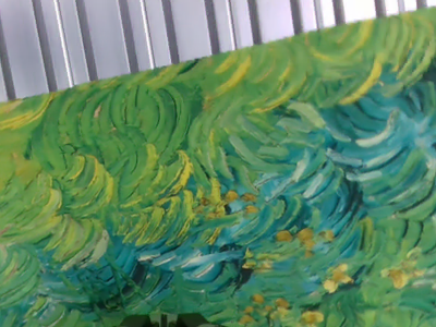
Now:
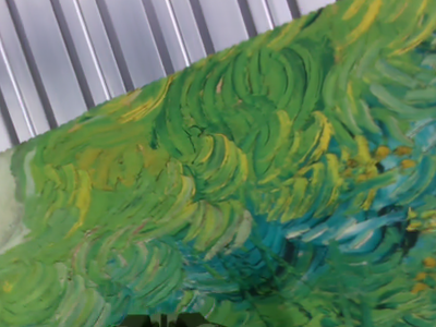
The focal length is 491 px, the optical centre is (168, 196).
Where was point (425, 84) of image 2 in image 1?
[276, 143]
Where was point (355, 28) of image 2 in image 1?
[224, 83]
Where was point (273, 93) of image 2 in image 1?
[145, 126]
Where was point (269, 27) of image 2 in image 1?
[150, 67]
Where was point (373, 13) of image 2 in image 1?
[241, 72]
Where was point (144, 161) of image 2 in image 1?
[16, 169]
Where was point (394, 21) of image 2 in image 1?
[258, 82]
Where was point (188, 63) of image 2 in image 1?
[71, 85]
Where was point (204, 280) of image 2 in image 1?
[58, 289]
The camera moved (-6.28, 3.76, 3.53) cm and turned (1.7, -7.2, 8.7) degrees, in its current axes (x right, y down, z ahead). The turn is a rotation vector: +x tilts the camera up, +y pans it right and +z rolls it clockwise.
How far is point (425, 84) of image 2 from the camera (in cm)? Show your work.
In image 1: (276, 143)
Lens distortion: small
Without the rotation = (276, 143) rotated by (-1.7, 7.2, -8.7) degrees = (334, 135)
Shift in x = 334 − 425 = -91 px
Pixels from centre = 334 − 168 = 166 px
Depth = (focal length × move right − pixels from centre × move ahead) ÷ shift = (491 × (-6.28) − 166 × 3.53) ÷ (-91) = (-3083.48 − 585.98) ÷ (-91) = -3669.46 ÷ (-91) = 40.3 cm
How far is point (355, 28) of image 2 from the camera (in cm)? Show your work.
In image 1: (224, 83)
Lens distortion: small
Without the rotation = (224, 83) rotated by (-1.7, 7.2, -8.7) degrees = (270, 84)
Shift in x = 270 − 355 = -85 px
Pixels from centre = 270 − 168 = 102 px
Depth = (focal length × move right − pixels from centre × move ahead) ÷ shift = (491 × (-6.28) − 102 × 3.53) ÷ (-85) = (-3083.48 − 360.06) ÷ (-85) = -3443.54 ÷ (-85) = 40.5 cm
